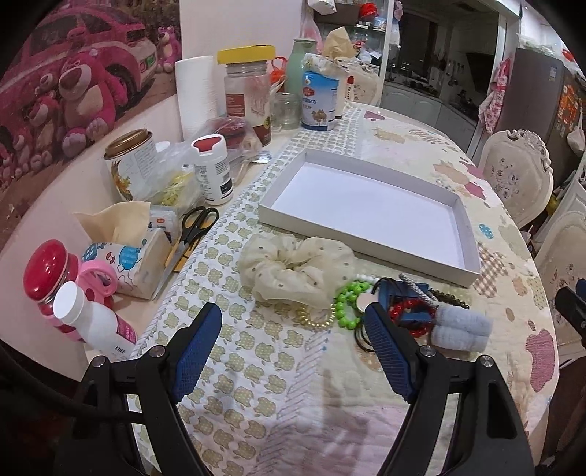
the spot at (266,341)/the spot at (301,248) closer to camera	The spot at (266,341).
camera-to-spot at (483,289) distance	0.253 m.
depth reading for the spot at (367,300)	0.230 m.
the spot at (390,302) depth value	0.223 m.
